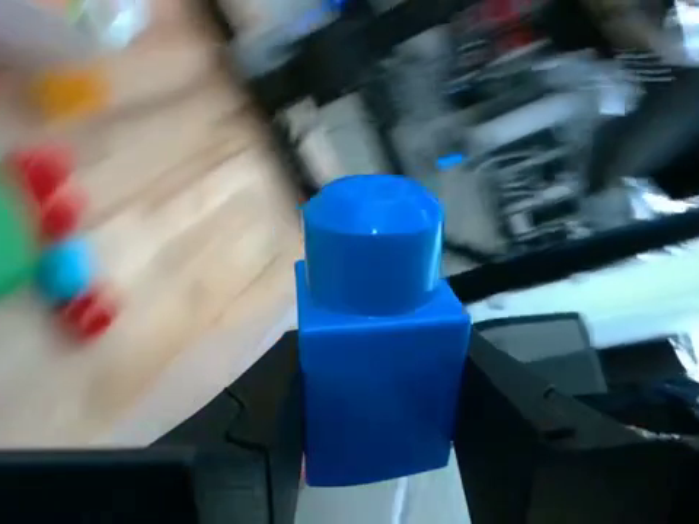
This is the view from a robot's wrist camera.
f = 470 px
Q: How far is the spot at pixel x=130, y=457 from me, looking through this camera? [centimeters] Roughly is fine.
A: Roughly 3cm.
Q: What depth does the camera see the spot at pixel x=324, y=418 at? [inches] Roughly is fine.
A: Close to 3in.
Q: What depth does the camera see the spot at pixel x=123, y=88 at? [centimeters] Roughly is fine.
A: The camera is 44cm from the spot at pixel x=123, y=88.
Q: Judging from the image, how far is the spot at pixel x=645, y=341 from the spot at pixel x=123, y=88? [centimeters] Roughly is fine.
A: 461cm
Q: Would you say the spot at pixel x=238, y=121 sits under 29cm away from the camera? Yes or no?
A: no
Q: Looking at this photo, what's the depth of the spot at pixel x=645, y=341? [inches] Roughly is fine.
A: About 160in from the camera.
